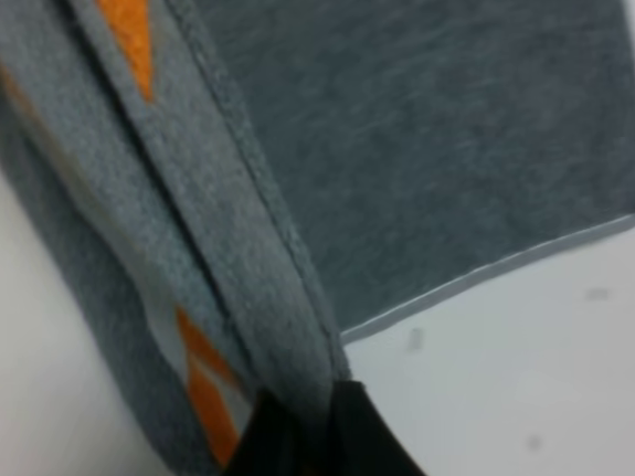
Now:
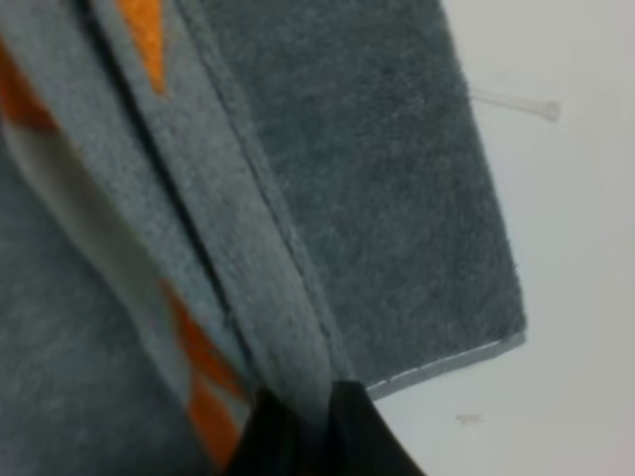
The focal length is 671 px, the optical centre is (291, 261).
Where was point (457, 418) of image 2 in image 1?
[594, 283]
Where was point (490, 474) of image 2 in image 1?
[618, 339]
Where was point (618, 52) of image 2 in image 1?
out of view
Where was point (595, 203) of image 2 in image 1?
out of view
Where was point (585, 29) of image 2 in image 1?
out of view
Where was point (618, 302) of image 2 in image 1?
out of view
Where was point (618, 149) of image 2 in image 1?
out of view
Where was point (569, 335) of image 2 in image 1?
out of view
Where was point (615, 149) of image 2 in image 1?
out of view
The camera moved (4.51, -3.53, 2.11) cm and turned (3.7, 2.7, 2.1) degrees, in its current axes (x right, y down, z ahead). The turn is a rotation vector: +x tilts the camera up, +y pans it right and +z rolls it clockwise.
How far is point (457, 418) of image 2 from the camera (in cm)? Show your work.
Match in image 1: (594, 283)
Lens distortion: small
Without the rotation = (594, 283) rotated by (-3.7, -2.7, -2.1) degrees = (559, 315)
Parallax in y = 315 − 418 = -103 px
Pixels from centre = 315 − 261 = 54 px
Depth = (focal length × move down − pixels from centre × move ahead) / parallax = (671 × (-3.53) − 54 × 2.11) / (-103) = (-2368.63 − 113.94) / (-103) = -2482.57 / (-103) = 24.1 cm
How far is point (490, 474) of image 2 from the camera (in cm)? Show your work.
Match in image 1: (618, 339)
Lens distortion: small
Without the rotation = (618, 339) rotated by (-3.7, -2.7, -2.1) degrees = (586, 370)
Parallax in y = 370 − 474 = -104 px
Pixels from centre = 370 − 261 = 109 px
Depth = (focal length × move down − pixels from centre × move ahead) / parallax = (671 × (-3.53) − 109 × 2.11) / (-104) = (-2368.63 − 229.99) / (-104) = -2598.62 / (-104) = 25.0 cm
